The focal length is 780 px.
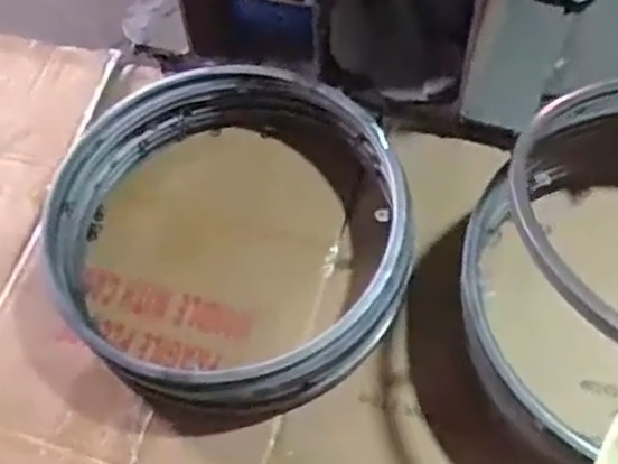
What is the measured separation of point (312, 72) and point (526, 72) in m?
0.309

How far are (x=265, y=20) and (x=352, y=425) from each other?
53.2 centimetres

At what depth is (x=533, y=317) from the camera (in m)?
0.847

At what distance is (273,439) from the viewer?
81.8cm

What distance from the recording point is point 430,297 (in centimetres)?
89.1

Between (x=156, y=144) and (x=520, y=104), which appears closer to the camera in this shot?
(x=156, y=144)

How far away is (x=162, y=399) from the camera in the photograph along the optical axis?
0.825 m

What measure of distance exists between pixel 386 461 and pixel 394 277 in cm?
19.0

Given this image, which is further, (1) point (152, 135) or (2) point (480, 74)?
(2) point (480, 74)

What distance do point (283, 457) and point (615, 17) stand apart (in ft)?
2.549

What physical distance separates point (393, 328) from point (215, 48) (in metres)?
0.458

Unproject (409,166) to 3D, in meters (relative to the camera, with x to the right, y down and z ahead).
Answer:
(0.125, -0.082, 0.982)

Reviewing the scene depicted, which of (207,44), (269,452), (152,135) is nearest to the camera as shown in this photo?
(269,452)

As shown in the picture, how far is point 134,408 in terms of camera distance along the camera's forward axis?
832 mm

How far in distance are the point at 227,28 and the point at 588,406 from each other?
2.108 ft

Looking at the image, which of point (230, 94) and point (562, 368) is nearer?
point (562, 368)

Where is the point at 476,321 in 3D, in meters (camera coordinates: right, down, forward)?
(0.158, 0.084, 0.746)

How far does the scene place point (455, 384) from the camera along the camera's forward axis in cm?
87.7

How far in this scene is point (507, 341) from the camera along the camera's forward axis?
0.840 meters

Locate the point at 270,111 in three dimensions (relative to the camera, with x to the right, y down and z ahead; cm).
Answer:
(-4.8, -15.1, 97.9)

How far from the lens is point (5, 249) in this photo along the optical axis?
0.974 meters

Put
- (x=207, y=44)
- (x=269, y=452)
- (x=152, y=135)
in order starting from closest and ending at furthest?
(x=269, y=452) < (x=152, y=135) < (x=207, y=44)

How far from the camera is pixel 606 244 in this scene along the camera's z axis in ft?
3.311
